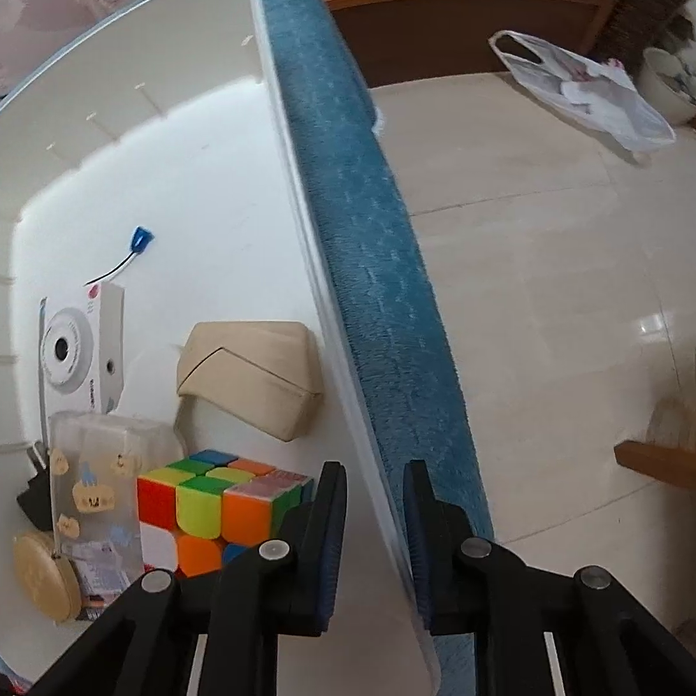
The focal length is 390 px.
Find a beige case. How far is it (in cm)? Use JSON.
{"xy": [252, 384], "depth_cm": 14.9}
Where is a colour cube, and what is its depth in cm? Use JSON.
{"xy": [217, 508], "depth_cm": 11.8}
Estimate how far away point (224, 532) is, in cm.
11.8
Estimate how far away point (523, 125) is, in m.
0.86
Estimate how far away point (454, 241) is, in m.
0.86
